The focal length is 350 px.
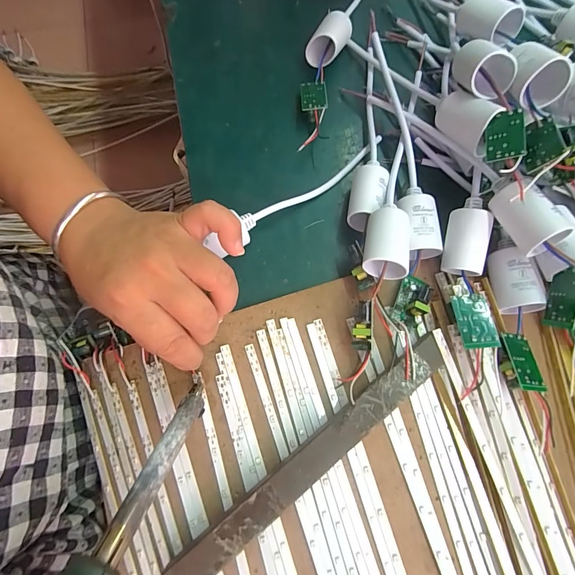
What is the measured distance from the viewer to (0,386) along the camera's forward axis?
6.91 inches

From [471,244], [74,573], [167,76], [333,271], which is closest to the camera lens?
[74,573]

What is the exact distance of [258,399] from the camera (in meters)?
0.237

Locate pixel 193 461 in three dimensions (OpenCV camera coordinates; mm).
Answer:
(-61, 112, 227)

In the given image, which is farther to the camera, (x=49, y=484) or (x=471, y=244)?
(x=471, y=244)

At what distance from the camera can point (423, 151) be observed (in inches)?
11.22

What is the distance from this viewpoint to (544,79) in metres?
0.214

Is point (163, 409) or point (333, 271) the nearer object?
point (163, 409)

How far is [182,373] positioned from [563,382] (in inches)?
10.21

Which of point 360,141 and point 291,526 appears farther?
point 360,141

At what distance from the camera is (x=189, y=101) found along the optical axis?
1.007ft

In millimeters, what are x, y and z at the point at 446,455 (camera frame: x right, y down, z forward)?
(103, 109, 228)

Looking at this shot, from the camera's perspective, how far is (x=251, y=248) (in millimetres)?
269

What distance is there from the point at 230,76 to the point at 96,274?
22.3cm

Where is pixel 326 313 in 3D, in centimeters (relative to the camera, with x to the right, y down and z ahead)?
(2.8, 1.9, 25.4)

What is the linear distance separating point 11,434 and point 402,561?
0.229 m

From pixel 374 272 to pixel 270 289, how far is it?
76mm

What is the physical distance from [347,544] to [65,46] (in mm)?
2060

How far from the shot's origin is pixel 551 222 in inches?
8.05

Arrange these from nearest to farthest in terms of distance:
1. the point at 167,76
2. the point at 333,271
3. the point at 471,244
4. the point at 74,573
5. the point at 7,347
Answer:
the point at 74,573
the point at 7,347
the point at 471,244
the point at 333,271
the point at 167,76

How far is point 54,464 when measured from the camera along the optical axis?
191mm

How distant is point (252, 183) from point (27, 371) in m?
0.195

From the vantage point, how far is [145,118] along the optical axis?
112.8cm
